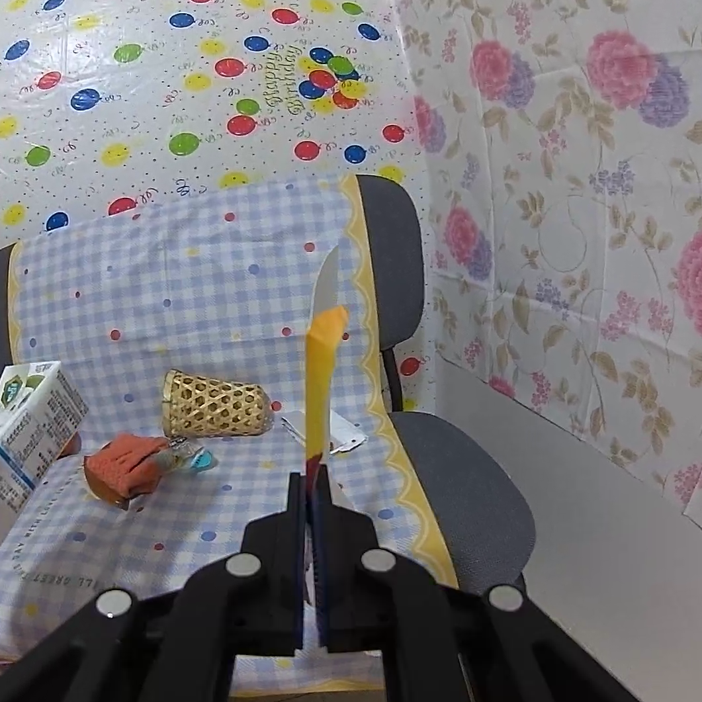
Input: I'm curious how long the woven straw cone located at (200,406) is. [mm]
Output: Approx. 144 millimetres
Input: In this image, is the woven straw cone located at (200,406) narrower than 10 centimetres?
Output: Yes
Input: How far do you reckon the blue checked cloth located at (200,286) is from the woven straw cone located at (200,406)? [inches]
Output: Approx. 6.6 inches
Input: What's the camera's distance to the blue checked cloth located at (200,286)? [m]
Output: Approx. 0.549 metres
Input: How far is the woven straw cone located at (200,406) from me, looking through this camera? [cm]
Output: Approx. 51.8 centimetres
